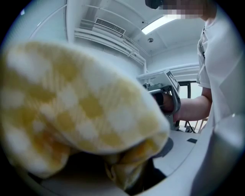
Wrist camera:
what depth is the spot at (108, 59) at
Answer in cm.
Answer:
185.2
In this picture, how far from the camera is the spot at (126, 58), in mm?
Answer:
2346
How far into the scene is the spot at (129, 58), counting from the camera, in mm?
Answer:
2420
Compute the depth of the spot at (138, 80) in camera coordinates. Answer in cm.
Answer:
283.8
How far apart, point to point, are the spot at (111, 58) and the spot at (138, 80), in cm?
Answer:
167.0
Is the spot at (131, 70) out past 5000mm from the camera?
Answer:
No.
